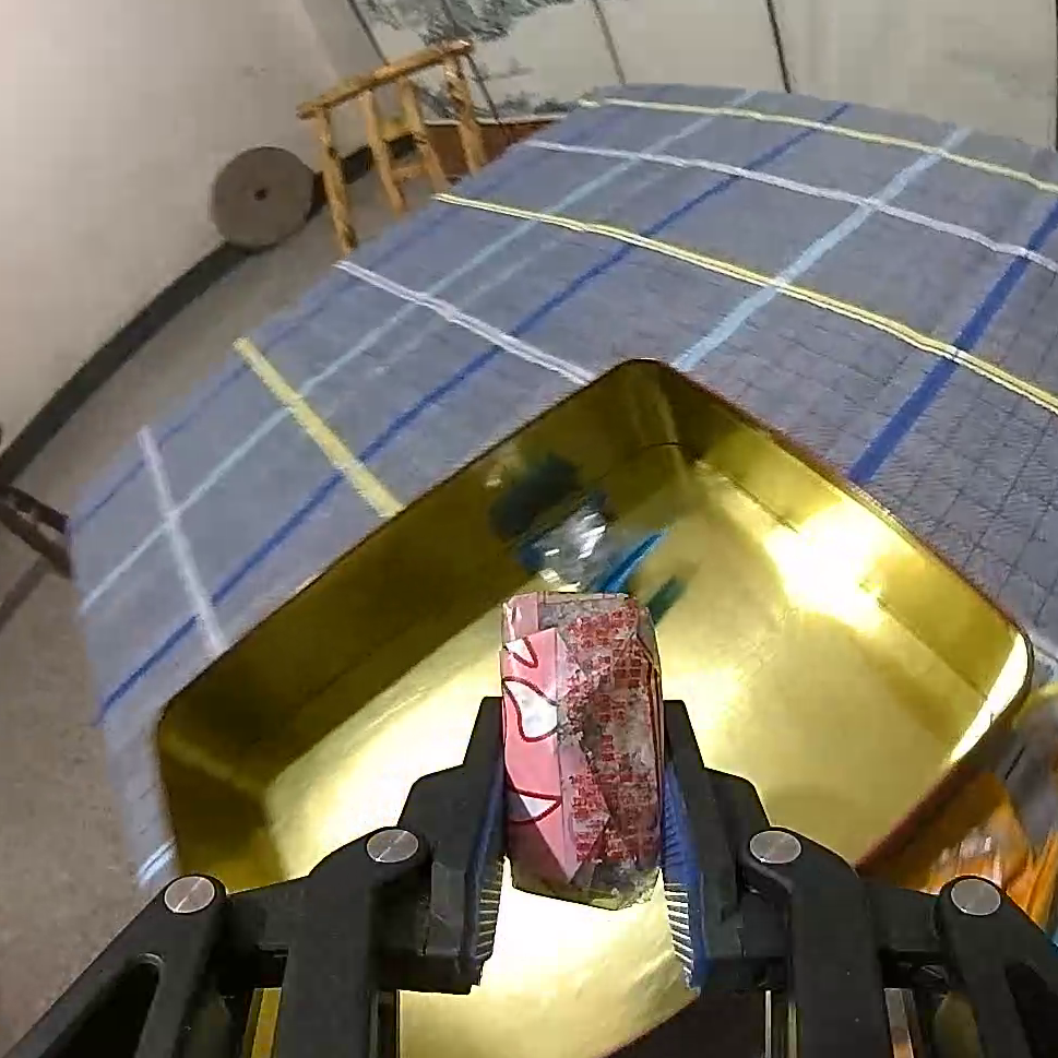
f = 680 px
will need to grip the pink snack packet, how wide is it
25 mm.
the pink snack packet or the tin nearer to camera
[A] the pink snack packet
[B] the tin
A
